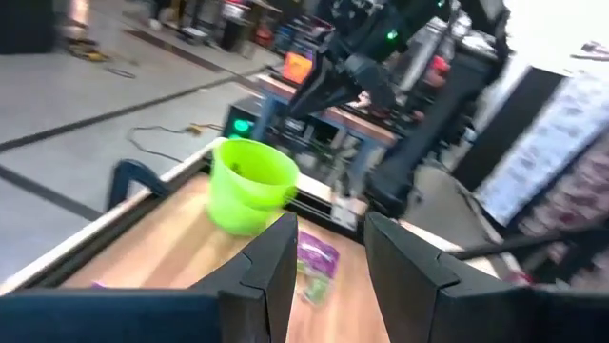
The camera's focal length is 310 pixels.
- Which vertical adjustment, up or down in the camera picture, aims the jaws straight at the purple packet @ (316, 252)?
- Go down.
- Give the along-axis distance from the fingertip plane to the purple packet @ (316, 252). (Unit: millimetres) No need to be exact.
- About 363 millimetres along the axis.
